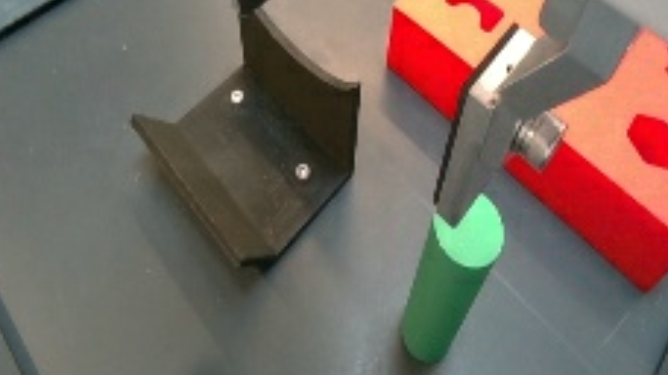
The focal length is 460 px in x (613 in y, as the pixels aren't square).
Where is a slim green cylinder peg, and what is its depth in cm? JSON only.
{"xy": [455, 262], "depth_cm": 20.5}
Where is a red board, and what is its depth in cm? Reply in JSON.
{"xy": [628, 174], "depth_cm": 28.8}
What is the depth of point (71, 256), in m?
0.311
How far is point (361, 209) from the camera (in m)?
0.332
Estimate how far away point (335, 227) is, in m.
0.325
